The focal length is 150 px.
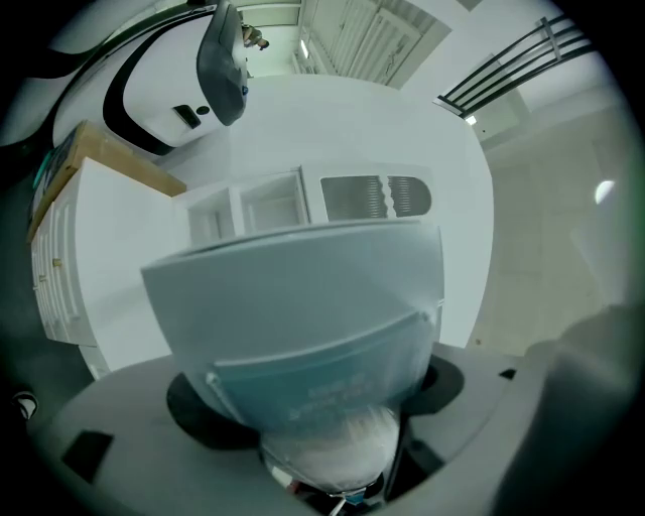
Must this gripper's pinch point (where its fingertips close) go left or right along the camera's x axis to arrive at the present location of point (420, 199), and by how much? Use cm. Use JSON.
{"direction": "right", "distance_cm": 46.7}

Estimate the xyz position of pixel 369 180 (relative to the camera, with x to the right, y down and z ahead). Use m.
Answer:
(0.194, -0.324, 0.567)

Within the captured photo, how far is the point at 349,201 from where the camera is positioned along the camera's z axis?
553 mm

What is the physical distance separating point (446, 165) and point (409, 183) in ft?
2.531

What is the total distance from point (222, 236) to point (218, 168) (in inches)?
14.60

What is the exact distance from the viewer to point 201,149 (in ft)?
2.021

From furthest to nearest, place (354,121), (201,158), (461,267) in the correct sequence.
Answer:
1. (461,267)
2. (354,121)
3. (201,158)

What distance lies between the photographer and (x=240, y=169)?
2.192ft

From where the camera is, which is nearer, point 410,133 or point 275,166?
point 275,166

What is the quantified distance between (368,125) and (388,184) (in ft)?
1.892

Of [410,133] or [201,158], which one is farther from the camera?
[410,133]

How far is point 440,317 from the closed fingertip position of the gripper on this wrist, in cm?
95.2

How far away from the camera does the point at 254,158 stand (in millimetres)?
675

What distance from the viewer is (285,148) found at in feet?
2.289

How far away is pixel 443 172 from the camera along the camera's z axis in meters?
0.894

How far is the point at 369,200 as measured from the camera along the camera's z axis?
1.870 ft

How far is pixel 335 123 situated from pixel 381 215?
26.57 inches

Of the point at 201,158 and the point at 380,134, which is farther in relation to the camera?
the point at 380,134

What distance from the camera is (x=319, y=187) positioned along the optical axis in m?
0.521

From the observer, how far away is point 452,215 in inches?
36.04

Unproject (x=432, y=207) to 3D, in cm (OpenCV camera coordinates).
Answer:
(55.5, -26.5, 64.1)

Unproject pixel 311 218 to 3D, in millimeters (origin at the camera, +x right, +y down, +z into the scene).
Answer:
(-35, -146, 519)

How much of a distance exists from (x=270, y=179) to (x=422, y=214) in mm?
683

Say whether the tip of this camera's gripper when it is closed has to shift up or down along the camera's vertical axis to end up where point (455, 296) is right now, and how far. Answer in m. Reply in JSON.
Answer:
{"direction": "down", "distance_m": 0.243}

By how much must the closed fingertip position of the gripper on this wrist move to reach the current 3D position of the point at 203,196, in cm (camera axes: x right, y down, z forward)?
(-47.9, -30.8, 37.8)

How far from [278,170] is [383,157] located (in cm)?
66.9

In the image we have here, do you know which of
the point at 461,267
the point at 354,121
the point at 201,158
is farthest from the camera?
the point at 461,267
